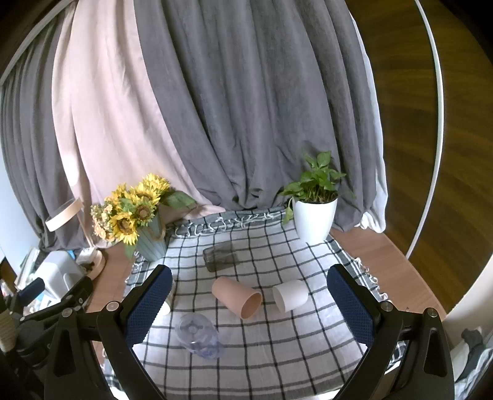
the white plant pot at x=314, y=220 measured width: 12.1 centimeters
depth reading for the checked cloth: 30.0 centimeters
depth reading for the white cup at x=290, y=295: 37.2 centimeters
